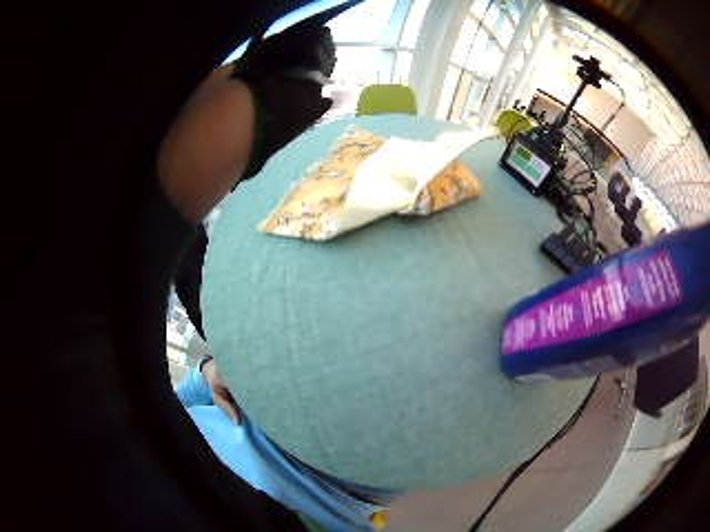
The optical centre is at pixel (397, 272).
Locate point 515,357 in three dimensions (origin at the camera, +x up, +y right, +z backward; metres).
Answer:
(-0.077, 0.106, -0.119)

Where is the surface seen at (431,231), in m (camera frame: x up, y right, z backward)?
(0.051, 0.044, -0.208)

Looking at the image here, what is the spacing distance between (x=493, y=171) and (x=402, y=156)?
22.5cm

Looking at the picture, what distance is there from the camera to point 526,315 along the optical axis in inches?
4.74

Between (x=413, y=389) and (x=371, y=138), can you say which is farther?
(x=371, y=138)

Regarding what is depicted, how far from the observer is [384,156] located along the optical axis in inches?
9.26

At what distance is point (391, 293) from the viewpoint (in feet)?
0.577

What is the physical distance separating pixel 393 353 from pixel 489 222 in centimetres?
21.6

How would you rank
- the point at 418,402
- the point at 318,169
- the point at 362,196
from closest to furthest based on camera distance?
the point at 418,402 < the point at 362,196 < the point at 318,169

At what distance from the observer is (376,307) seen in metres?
0.169

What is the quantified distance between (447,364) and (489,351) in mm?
49

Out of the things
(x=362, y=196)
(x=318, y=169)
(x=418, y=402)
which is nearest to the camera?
(x=418, y=402)

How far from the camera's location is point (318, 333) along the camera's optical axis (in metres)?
0.152

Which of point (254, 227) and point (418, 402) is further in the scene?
point (254, 227)

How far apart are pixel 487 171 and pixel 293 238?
0.386m

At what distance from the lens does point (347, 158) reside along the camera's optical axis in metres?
0.267

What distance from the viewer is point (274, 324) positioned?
149mm

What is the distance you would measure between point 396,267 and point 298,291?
11.3 centimetres

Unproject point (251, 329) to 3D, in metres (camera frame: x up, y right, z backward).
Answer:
(-0.065, -0.163, -0.143)

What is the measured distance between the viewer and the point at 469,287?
180 millimetres

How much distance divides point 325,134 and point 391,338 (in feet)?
1.668

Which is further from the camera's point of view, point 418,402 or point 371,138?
point 371,138

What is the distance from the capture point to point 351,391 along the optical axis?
13.0 centimetres
